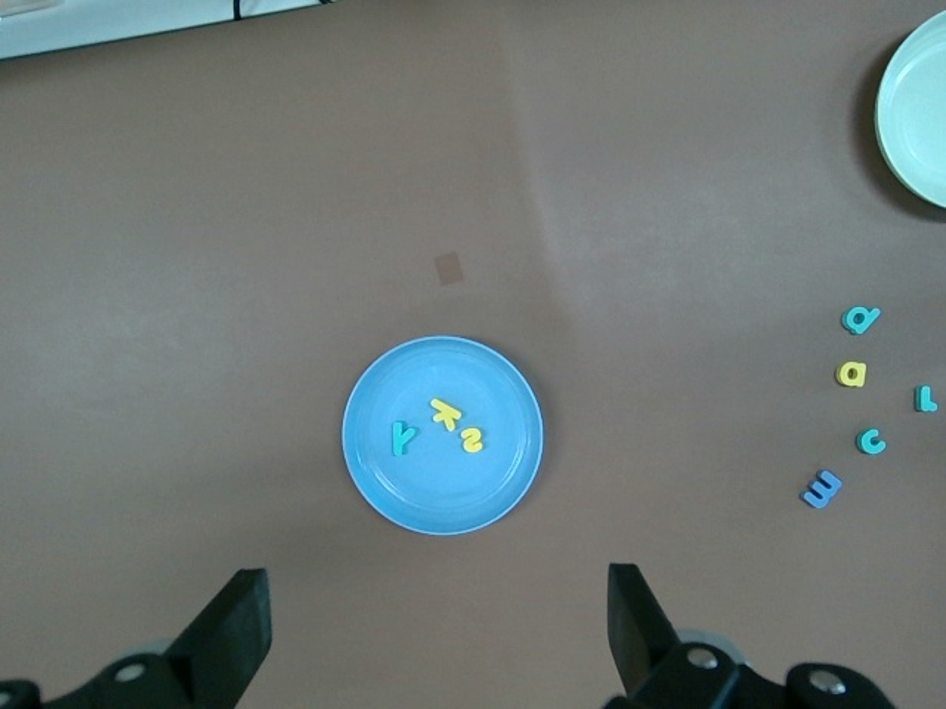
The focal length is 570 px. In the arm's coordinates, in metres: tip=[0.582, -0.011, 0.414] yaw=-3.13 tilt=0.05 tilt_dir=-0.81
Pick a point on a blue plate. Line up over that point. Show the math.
Blue plate: pixel (441, 424)
Going straight down, the gripper lands at: (481, 400)
Error right in the image ≈ -0.040 m
Error up in the image ≈ -0.024 m
Image right, in the arm's axes = (cos(yaw), sin(yaw)) = (cos(-3.13), sin(-3.13)) = (-1.000, -0.012)
Image up, in the arm's axes = (-sin(yaw), cos(yaw)) = (0.012, -1.000)
Move = error right × image right + error up × image up = -0.040 × (-1.000, -0.012) + (-0.024) × (0.012, -1.000) = (0.040, 0.024) m
Goal = tip + move = (0.582, -0.011) + (0.040, 0.024) = (0.622, 0.013) m
Length of the move = √(0.040² + 0.024²) = 0.047 m
Lined up to begin with (within 0.02 m)? 0.047 ≥ 0.02, so no
